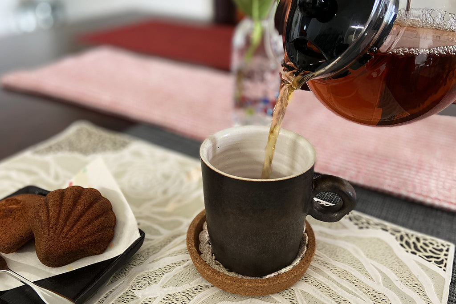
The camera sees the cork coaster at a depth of 42.5 cm.
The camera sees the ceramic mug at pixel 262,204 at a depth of 40.3 cm.
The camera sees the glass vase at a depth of 74.0 cm.
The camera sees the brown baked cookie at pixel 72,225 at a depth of 43.0 cm.
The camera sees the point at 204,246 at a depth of 46.6 cm.
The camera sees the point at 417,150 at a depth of 64.4 cm.
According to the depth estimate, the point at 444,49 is 41.7 cm from the camera.
